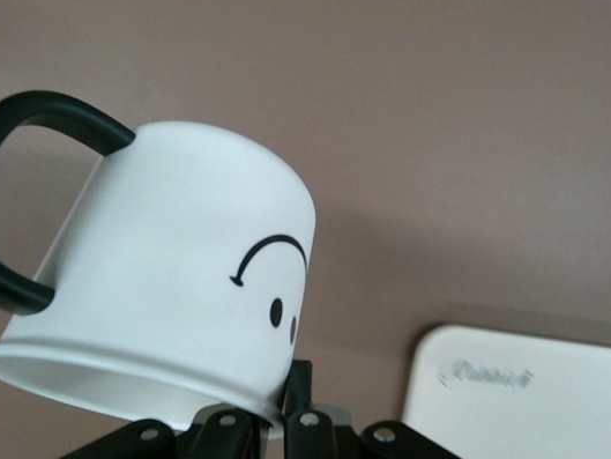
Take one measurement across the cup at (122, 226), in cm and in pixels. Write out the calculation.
Physical size ≈ 9.7 cm
Edge pixels: (86, 408), (143, 126)
Size in the image = √((143 - 86)² + (408 - 126)²) = 288 px
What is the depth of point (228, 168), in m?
0.143
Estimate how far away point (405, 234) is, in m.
0.409
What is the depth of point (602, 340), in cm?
42.3
